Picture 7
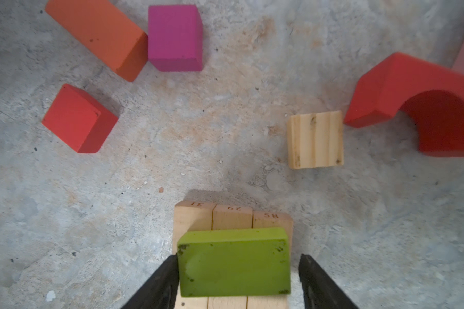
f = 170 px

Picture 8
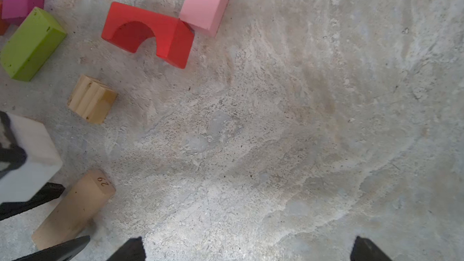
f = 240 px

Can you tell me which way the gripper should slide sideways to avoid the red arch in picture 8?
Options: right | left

right

